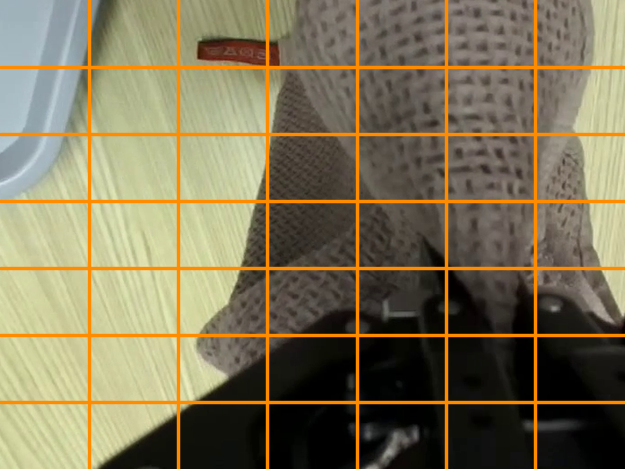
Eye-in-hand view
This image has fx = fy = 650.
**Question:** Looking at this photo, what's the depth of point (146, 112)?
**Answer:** About 36.9cm.

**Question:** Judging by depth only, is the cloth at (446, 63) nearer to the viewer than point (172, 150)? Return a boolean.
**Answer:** True

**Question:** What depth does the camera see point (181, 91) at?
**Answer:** About 36.6cm.

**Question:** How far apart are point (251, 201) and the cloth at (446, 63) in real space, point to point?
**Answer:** About 28.9cm.

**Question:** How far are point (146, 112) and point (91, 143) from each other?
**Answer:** About 3.6cm.

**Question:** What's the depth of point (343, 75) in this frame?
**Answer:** About 14.5cm.

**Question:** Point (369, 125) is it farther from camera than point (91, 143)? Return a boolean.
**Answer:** False

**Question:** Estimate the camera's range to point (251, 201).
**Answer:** About 41.6cm.

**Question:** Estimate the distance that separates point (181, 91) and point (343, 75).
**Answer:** About 23.9cm.

